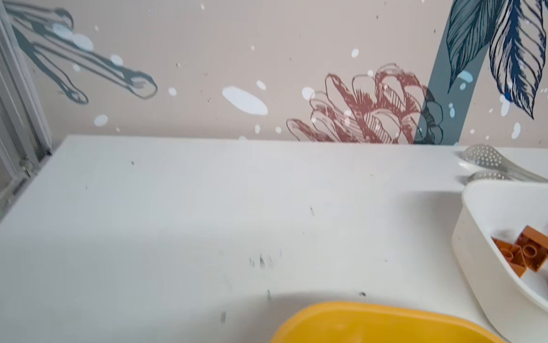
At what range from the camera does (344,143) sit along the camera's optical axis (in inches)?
19.29

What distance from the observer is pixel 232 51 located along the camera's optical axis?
17.19 inches

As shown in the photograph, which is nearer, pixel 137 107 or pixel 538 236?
pixel 538 236

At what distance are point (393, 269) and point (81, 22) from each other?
430 mm

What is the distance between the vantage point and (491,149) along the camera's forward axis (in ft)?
1.44

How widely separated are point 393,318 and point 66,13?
44.8cm

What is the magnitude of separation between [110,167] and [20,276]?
149mm

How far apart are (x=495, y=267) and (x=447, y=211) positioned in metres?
0.15

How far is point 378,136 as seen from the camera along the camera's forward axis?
511 mm

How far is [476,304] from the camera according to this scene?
267mm

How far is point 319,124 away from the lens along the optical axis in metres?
0.49

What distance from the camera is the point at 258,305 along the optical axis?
0.27 m

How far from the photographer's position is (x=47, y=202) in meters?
0.36

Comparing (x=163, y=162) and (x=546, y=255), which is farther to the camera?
(x=163, y=162)

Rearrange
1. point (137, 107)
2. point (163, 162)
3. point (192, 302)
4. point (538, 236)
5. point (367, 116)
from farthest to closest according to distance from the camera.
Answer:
point (367, 116)
point (137, 107)
point (163, 162)
point (538, 236)
point (192, 302)

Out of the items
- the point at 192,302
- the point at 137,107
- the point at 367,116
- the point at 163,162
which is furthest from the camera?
the point at 367,116

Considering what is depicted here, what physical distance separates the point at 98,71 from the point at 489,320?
50.1cm

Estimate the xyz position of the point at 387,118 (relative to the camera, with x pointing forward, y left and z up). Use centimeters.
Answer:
(49.7, -18.4, 7.9)

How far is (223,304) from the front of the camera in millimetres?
268

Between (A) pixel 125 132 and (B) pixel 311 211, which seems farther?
(A) pixel 125 132

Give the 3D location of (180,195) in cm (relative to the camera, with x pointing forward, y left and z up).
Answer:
(37.6, 10.1, -2.6)

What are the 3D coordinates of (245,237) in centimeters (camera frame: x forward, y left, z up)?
(32.8, 2.6, -6.3)

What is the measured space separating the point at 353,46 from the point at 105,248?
0.37 metres
